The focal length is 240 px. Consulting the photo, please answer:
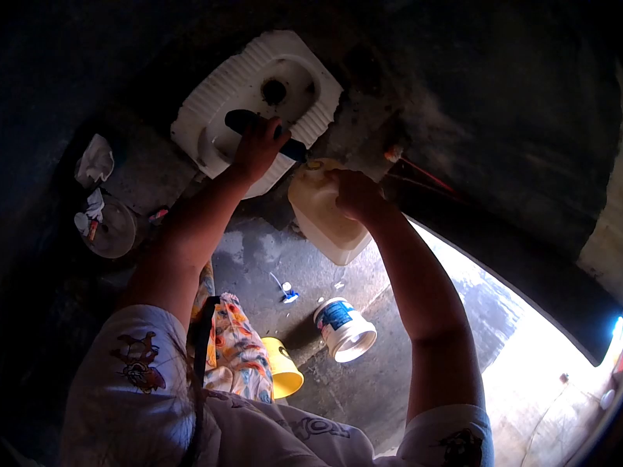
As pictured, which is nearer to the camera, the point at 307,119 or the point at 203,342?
the point at 203,342

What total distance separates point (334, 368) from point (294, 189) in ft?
5.162

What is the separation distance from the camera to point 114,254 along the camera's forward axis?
2.053ft

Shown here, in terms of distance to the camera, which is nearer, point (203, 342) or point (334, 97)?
point (203, 342)

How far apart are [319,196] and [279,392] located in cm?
143.2

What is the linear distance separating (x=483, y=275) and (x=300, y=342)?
135.5 cm

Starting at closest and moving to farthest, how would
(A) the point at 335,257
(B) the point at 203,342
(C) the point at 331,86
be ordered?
1. (B) the point at 203,342
2. (A) the point at 335,257
3. (C) the point at 331,86

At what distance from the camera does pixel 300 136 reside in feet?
2.581

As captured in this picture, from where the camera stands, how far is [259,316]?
128.3 centimetres

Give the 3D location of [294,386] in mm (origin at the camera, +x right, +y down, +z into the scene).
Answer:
(-95, 986, 1311)

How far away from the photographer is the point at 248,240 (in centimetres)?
105.8

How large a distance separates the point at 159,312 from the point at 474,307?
1.622 m

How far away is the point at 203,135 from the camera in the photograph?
0.650 m

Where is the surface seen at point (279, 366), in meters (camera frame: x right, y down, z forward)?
(-0.173, 0.763, 1.209)

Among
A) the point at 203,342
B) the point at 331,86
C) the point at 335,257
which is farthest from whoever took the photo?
the point at 331,86

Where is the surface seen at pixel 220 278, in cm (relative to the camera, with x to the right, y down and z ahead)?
(-43.3, 21.7, 107.2)

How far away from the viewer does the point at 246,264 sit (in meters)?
1.101

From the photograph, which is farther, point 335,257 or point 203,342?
point 335,257

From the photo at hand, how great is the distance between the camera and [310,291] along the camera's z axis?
4.500ft

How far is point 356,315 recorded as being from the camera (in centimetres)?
137.4

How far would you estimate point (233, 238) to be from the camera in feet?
3.337

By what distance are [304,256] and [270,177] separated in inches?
20.69

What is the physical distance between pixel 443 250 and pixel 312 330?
112.9cm
